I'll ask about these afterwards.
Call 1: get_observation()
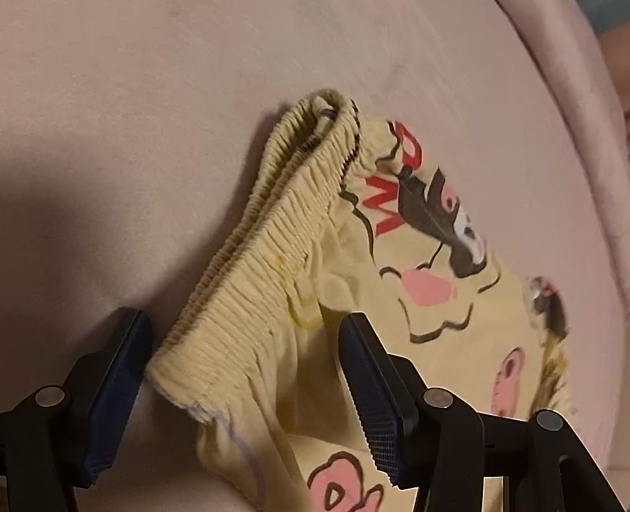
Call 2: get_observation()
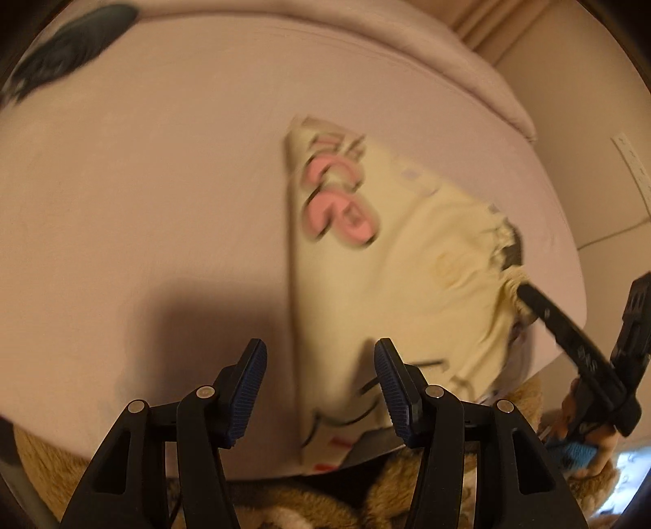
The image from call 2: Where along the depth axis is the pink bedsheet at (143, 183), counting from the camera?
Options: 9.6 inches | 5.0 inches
5.0 inches
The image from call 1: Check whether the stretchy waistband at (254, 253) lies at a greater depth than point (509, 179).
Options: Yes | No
No
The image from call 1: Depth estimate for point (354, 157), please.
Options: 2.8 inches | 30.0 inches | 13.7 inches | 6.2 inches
6.2 inches
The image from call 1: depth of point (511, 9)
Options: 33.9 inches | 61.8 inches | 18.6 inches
18.6 inches
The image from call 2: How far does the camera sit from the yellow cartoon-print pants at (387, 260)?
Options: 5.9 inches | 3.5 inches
5.9 inches
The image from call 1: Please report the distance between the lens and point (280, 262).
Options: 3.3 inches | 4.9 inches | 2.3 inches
4.9 inches
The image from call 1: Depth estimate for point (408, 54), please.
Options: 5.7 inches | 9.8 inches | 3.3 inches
9.8 inches
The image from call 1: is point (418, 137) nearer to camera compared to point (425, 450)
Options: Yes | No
No
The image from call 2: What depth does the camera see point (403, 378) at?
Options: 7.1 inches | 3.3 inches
3.3 inches
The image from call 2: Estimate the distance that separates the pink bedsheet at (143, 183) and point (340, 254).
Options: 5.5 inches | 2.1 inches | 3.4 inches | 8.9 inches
5.5 inches
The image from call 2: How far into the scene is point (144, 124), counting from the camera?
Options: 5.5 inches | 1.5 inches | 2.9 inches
5.5 inches
